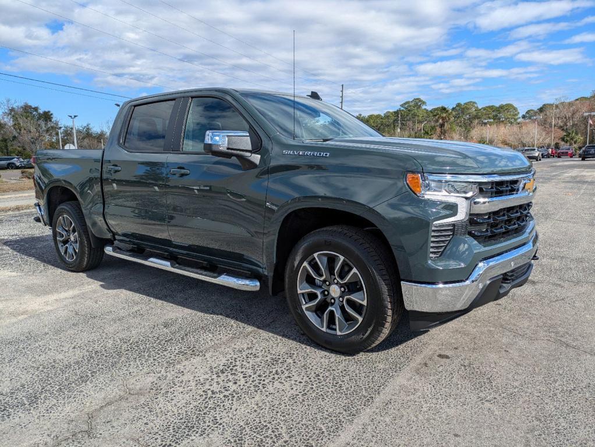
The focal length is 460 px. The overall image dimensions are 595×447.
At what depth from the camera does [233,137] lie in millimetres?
3387

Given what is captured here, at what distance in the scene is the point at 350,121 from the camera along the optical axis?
4566 mm

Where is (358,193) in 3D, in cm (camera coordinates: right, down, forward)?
(39, -19, 299)

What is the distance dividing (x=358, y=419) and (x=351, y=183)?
142 cm

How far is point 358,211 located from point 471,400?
129cm

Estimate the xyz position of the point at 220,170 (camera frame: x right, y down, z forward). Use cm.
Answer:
(-62, -43, 373)

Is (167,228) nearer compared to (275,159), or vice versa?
(275,159)

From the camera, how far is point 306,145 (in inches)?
132

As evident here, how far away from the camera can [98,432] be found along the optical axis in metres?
2.40

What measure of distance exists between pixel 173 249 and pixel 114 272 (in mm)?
1618

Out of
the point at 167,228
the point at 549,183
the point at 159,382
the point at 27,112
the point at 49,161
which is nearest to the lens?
the point at 159,382

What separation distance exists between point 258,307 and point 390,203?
186 centimetres

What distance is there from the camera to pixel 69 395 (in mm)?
2762

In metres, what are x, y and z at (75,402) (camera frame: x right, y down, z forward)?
(-1.29, 1.04, 2.69)

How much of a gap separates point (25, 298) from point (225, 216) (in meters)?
2.38

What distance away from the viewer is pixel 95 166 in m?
4.95

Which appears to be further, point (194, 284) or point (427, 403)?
point (194, 284)

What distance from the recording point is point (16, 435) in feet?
7.82

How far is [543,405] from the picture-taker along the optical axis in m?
2.55

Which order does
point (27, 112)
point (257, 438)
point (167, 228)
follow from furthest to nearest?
point (27, 112)
point (167, 228)
point (257, 438)

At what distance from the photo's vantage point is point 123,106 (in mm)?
5113

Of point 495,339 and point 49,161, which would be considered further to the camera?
point 49,161

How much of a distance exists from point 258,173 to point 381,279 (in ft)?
4.07
